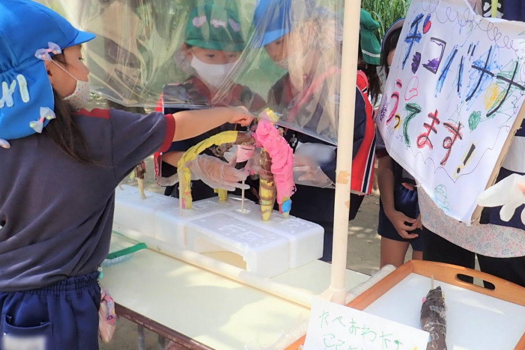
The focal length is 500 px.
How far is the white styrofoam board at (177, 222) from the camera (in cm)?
173.2
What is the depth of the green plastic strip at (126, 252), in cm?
160.7
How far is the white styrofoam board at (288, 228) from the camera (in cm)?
161.2
